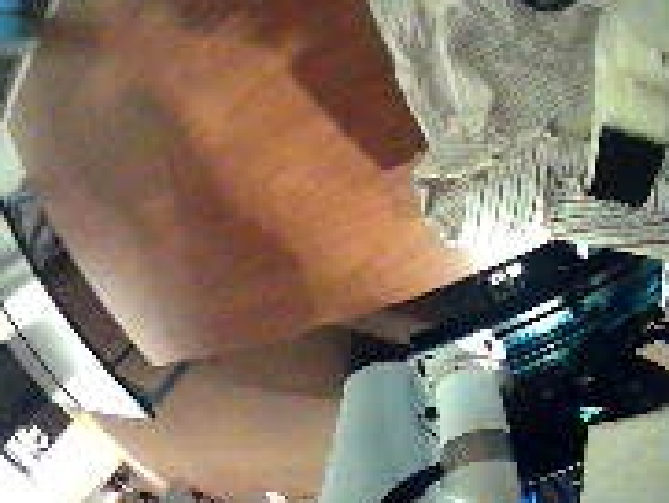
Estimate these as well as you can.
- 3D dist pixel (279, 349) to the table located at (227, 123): 136.3 centimetres
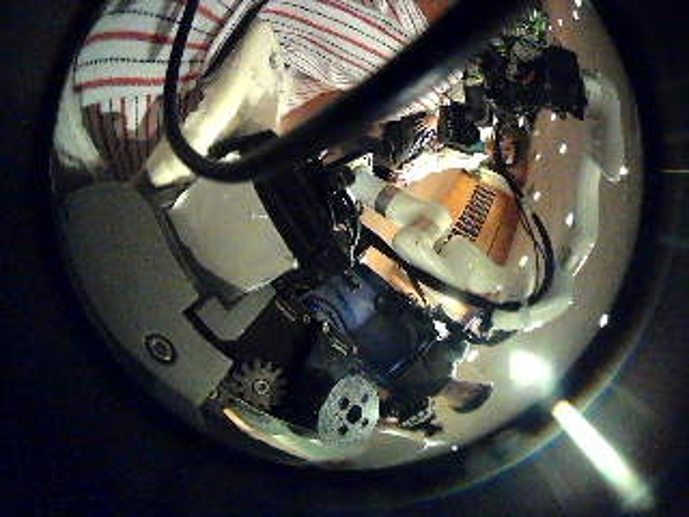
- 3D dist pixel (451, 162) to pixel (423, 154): 26.6 centimetres
